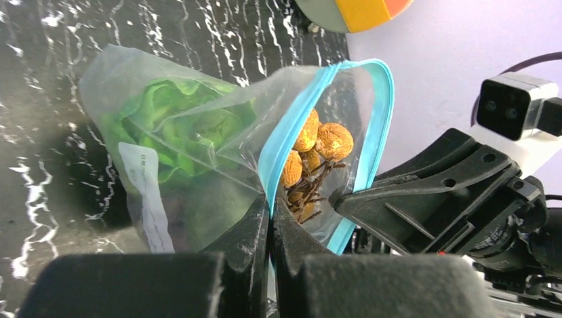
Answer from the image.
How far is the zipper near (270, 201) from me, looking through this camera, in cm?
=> 12.3 centimeters
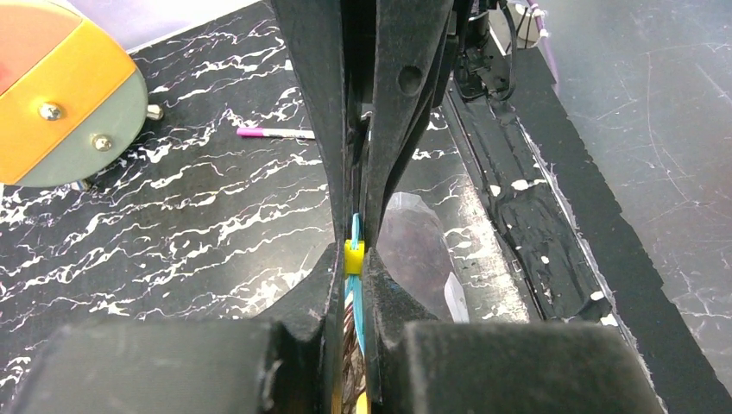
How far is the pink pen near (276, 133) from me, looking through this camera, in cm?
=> 52.5 centimeters
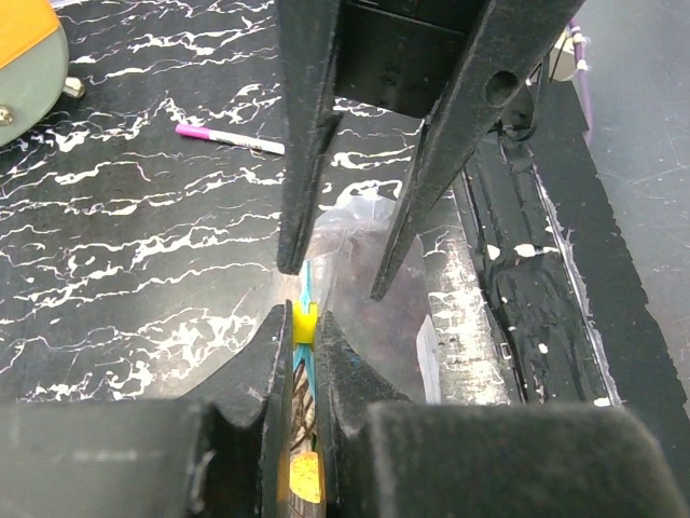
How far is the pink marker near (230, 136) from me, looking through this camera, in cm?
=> 50.4 centimeters
